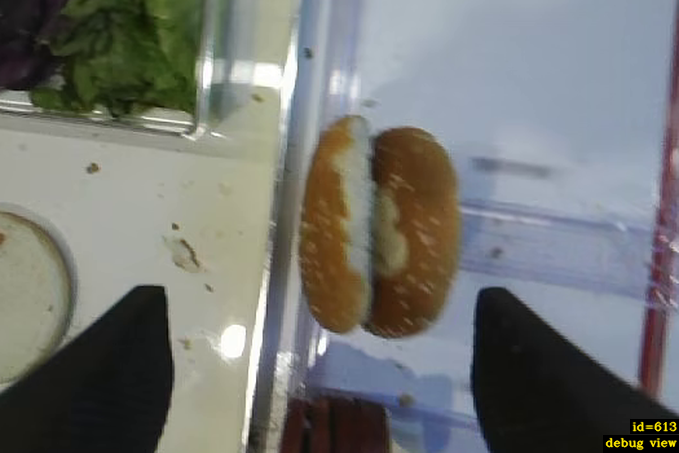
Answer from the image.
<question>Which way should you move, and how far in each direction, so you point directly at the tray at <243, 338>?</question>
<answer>left: 1.6 in, down: 5.4 in</answer>
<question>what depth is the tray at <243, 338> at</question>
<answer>~13.3 in</answer>
